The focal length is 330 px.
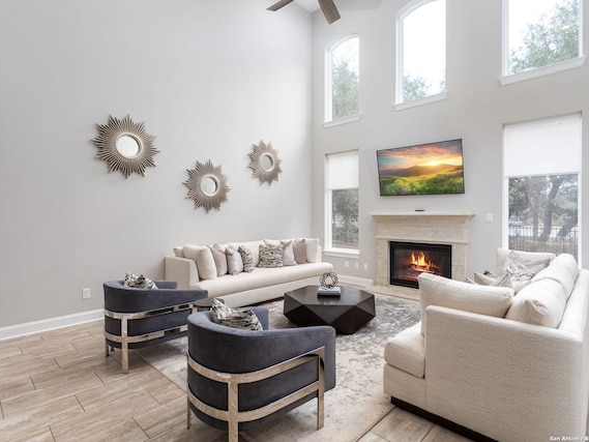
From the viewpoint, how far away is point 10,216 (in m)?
3.82

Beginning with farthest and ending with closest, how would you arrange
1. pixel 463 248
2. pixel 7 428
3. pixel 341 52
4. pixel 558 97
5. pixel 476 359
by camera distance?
pixel 341 52, pixel 463 248, pixel 558 97, pixel 7 428, pixel 476 359

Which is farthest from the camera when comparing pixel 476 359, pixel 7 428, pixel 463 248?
pixel 463 248

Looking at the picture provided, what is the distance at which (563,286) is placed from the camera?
220 cm

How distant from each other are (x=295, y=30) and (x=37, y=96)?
16.0 ft

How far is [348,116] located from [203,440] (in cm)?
598

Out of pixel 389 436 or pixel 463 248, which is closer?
pixel 389 436

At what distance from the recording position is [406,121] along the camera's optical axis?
5.71 m

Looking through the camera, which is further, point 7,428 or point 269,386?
point 7,428

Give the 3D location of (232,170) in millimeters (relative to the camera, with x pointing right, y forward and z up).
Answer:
(-1089, 5861, 896)

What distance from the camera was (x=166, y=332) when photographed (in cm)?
316

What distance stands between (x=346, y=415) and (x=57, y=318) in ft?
12.3

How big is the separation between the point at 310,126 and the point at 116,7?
392 cm

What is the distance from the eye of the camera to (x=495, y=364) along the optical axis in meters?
1.77

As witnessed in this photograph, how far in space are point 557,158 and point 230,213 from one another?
16.2 ft

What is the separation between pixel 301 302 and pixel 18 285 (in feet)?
10.6

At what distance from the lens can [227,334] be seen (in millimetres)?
1739

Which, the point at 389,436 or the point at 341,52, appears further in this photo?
the point at 341,52

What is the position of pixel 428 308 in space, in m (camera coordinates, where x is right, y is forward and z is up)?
(0.85, 2.07, -0.56)

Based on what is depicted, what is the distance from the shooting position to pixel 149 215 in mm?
4894

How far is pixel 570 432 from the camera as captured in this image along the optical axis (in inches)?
62.7

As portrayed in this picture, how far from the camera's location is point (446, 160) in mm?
5175

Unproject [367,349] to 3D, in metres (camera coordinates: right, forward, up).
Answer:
(0.74, 3.29, -1.29)
